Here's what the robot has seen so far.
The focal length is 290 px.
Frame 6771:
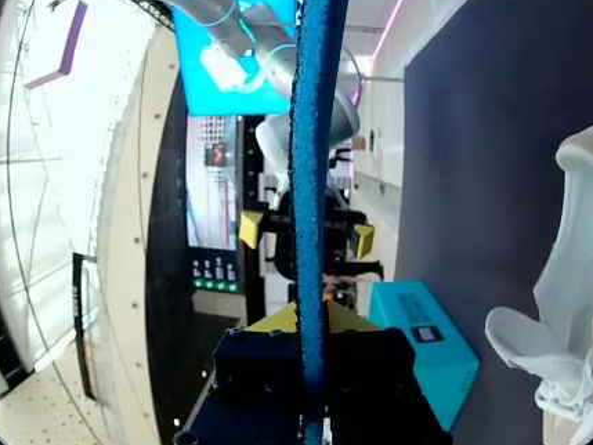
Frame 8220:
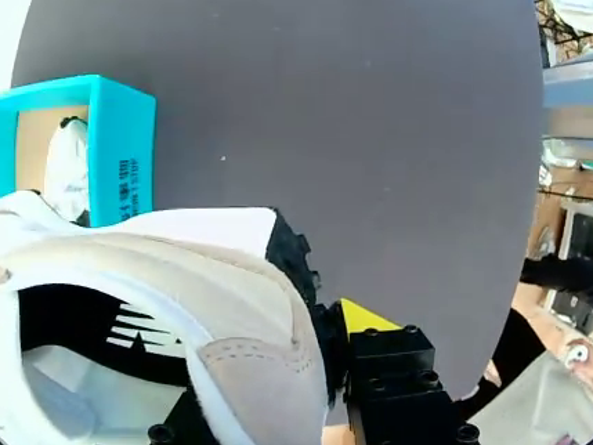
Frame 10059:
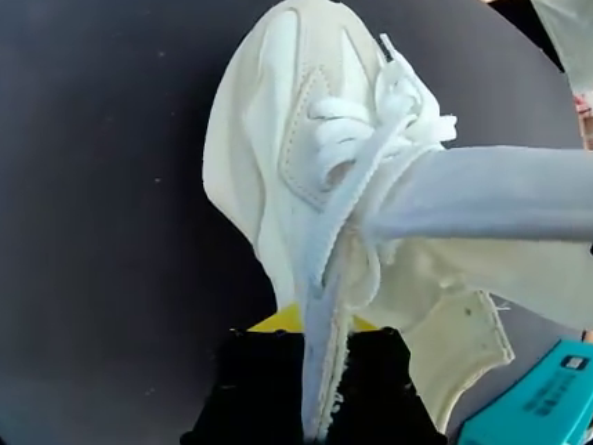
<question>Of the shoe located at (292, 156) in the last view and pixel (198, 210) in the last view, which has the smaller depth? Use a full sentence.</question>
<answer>From the camera's viewpoint, the closer of the shoe located at (292, 156) in the last view and pixel (198, 210) in the last view is the shoe located at (292, 156) in the last view.</answer>
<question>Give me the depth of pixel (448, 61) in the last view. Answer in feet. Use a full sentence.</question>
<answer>The camera depth at pixel (448, 61) in the last view is 0.9 feet.</answer>
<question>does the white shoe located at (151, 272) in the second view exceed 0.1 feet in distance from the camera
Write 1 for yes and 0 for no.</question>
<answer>1</answer>
